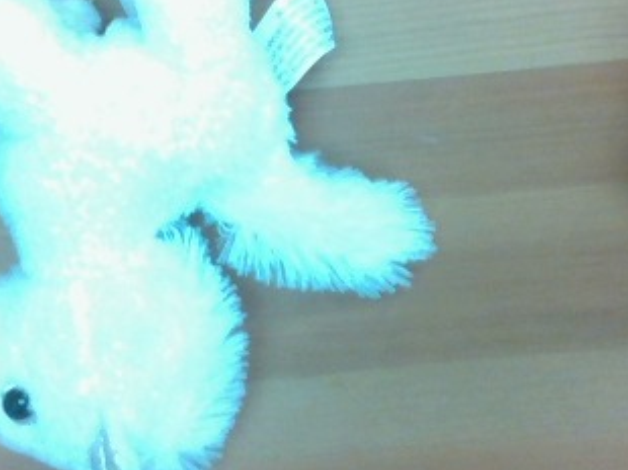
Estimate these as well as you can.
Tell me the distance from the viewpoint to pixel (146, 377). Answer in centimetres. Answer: about 38.8cm
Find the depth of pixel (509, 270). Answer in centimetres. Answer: about 43.5cm
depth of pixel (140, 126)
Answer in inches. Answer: about 14.8in
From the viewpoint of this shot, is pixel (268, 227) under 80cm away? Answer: yes
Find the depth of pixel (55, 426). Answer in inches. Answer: about 15.1in
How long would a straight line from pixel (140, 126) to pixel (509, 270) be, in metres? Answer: about 0.143m
